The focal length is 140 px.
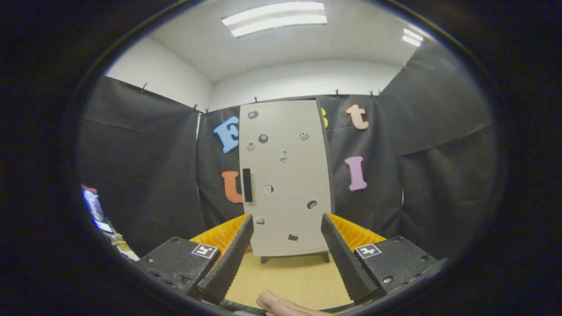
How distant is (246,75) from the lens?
166.1 cm

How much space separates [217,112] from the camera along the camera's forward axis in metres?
1.21

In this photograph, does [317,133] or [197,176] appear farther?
[197,176]

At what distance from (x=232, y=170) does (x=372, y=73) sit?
2.14m

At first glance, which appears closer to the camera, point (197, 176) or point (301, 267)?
point (301, 267)

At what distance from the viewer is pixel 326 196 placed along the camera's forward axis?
0.55 m

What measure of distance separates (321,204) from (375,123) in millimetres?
1093

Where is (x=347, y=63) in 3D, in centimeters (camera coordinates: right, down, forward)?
(87.0, -160.6, 137.7)

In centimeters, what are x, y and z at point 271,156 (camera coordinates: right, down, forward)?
(-5.7, -3.4, 57.9)

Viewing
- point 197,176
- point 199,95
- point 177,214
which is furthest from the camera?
point 199,95

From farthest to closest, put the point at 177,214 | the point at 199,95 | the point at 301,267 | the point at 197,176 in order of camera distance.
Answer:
the point at 199,95 → the point at 197,176 → the point at 177,214 → the point at 301,267

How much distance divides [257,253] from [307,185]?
43.3 centimetres

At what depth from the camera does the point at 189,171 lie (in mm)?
1010

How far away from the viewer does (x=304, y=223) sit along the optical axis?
0.54 meters

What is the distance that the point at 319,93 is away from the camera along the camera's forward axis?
1340mm

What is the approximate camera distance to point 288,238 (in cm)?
53.3

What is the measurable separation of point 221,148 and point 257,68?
1.57 metres

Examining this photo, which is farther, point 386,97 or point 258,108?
point 386,97

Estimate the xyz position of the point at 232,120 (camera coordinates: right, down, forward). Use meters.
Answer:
(-0.471, -0.441, 1.166)

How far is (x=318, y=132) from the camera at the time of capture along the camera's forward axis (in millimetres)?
591

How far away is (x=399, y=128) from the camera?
91.5 centimetres

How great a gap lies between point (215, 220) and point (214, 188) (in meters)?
0.32

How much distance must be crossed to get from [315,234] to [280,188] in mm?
270
